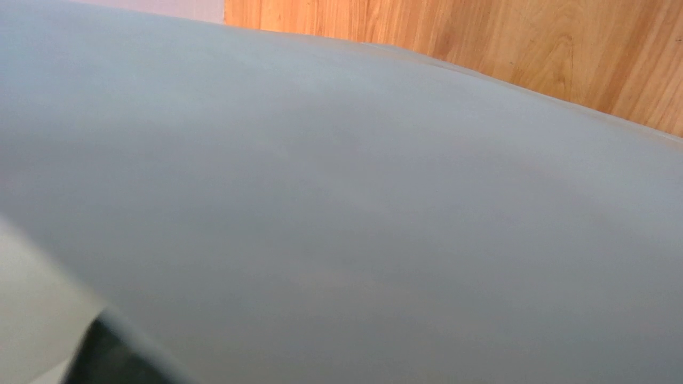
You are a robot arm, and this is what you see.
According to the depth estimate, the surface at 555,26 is 250 mm from the camera.
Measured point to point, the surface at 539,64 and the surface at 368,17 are 187 mm apart.
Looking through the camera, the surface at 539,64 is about 261 mm away.
